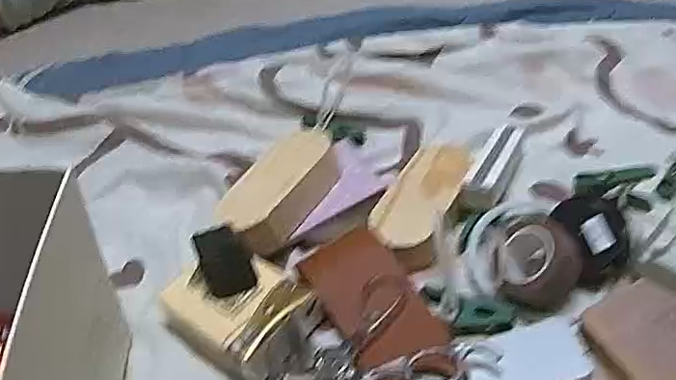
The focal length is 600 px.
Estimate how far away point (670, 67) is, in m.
0.42
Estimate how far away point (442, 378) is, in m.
0.27
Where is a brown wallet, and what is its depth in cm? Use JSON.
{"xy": [356, 277], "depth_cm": 30.2}
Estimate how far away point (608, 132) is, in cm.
39.4
